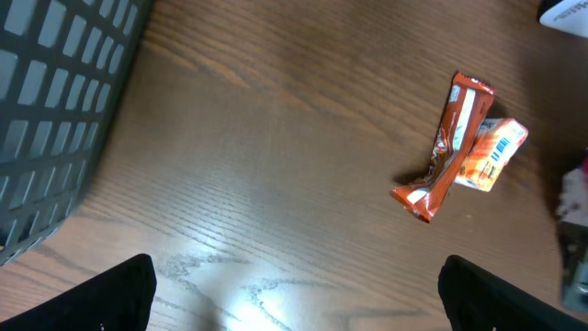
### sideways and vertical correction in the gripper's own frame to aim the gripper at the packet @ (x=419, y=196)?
right 130 mm; down 94 mm

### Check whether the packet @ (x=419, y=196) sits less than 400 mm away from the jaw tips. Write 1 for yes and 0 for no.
1

